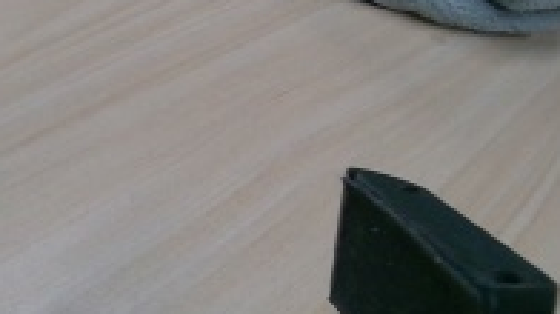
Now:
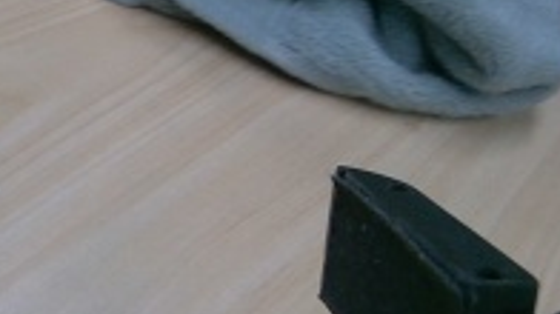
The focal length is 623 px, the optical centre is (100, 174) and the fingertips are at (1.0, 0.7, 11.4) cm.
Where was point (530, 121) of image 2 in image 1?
[556, 38]
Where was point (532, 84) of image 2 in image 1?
[558, 4]
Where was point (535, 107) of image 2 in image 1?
out of view
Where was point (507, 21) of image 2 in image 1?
out of view
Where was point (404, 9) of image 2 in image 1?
out of view
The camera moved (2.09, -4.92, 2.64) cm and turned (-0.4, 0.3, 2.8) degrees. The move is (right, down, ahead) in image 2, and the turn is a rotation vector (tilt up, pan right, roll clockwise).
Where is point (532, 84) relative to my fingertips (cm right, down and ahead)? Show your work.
Same point in image 1: (558, 4)
Lens distortion: small
With the camera's turn undone = (558, 4) rotated by (0.4, -0.3, -2.8) degrees = (545, -22)
Disparity in y = -22 - 84 = -106 px
Pixels from centre = -22 - 174 = -196 px
Depth = (focal length * move down - pixels from centre * move ahead) / disparity = (623 * (-4.92) - (-196) * 2.64) / (-106) = (-3065.16 - (-517.44)) / (-106) = -2547.72 / (-106) = 24.0 cm
Right of the camera ≈ 16.8 cm
Down from the camera ≈ -3.6 cm
Offset = (right, down, depth) - fingertips = (16.8, -3.6, 24.0) - (1.0, 0.7, 11.4) = (15.8, -4.3, 12.6) cm
Between the fingers? no
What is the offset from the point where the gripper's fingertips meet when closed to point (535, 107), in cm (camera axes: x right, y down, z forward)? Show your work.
Same point in image 1: out of view, so can't triangulate
Depth by eye ≈ 26.9 cm
Right of the camera ≈ 19.0 cm
Down from the camera ≈ -3.0 cm
Offset = (right, down, depth) - fingertips = (19.0, -3.0, 26.9) - (1.0, 0.7, 11.4) = (18.0, -3.7, 15.5) cm
Between the fingers? no
